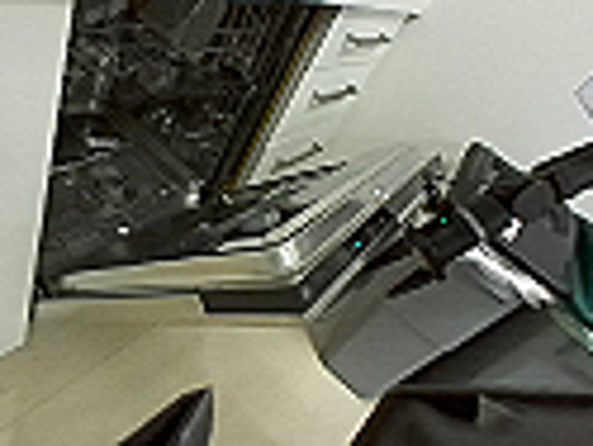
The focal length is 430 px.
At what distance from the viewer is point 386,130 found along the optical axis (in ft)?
4.886

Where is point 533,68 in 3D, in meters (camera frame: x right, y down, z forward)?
(0.664, -0.434, 1.242)

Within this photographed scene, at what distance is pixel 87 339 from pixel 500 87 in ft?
4.378

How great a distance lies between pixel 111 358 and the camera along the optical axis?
1.038m

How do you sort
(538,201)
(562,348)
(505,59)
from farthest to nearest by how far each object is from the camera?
(505,59)
(562,348)
(538,201)

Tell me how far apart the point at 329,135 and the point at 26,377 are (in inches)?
44.58

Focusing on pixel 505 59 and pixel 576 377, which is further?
pixel 505 59

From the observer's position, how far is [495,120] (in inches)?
52.55

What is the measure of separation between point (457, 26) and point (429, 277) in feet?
3.008

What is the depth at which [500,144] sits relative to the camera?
1356mm

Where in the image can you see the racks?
[149,130]

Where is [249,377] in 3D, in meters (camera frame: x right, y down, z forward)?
(-0.133, 0.429, 1.188)

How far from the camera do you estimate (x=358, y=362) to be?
1.271 m

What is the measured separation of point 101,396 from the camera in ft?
3.178

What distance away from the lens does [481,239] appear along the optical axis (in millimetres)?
653

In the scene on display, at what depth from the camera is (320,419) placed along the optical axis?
120.0 cm

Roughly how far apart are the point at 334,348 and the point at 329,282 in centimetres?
83.3

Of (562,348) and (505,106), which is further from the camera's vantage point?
(505,106)
